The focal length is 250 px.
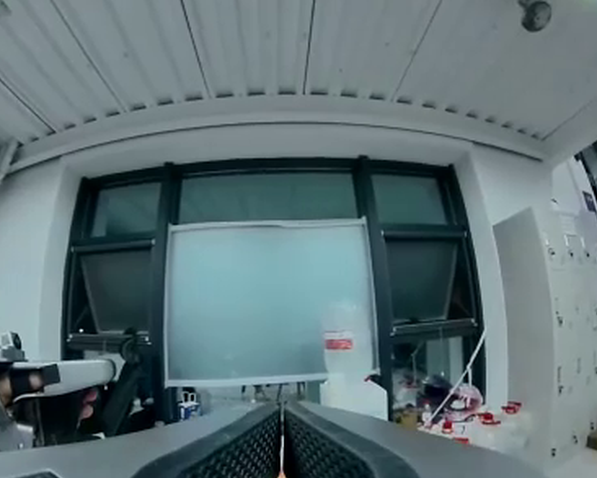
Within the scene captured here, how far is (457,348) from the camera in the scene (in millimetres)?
1943

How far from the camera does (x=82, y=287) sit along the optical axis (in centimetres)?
169.8

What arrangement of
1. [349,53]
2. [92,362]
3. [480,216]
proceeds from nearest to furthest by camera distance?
[92,362], [349,53], [480,216]

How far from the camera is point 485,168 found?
192.6cm

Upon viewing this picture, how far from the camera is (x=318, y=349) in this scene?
1698 mm

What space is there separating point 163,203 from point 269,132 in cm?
99.4

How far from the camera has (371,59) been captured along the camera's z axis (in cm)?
153.2

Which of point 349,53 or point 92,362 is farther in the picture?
point 349,53

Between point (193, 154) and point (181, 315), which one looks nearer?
point (181, 315)

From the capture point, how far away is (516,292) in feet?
4.740

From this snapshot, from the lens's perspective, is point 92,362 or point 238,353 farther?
point 238,353

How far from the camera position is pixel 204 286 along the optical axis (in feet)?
5.777

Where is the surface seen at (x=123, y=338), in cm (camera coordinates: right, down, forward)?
(-130.3, 69.9, 148.4)

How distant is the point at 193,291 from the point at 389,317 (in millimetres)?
1482

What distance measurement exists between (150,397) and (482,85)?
3.516 metres

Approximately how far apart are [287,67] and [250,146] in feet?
2.120

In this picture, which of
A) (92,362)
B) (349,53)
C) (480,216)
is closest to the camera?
(92,362)

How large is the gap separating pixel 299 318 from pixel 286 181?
116.9 cm

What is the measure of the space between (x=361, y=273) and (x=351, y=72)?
1.490 m

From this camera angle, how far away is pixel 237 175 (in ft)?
7.033

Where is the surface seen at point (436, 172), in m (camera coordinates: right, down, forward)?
(1.341, -0.683, 2.274)

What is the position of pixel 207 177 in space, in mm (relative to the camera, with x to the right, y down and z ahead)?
(-793, -565, 2119)

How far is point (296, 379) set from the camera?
1611 mm
